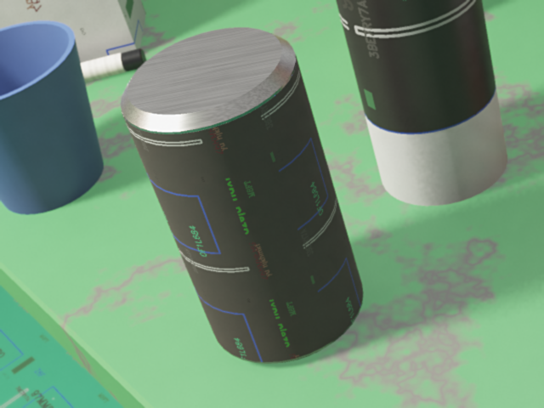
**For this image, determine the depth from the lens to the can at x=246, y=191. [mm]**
The distance between the lens and the can at x=246, y=191 is 372 millimetres.

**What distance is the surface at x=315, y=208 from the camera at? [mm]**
Relative to the camera, the surface at x=315, y=208 sits at a depth of 392 millimetres.

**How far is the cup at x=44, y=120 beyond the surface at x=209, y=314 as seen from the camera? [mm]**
The depth gap between the surface at x=209, y=314 and the farther cup at x=44, y=120 is 104 millimetres.

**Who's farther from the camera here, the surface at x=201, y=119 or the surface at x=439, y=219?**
Of the surface at x=201, y=119 and the surface at x=439, y=219, the more distant from the viewpoint is the surface at x=439, y=219.

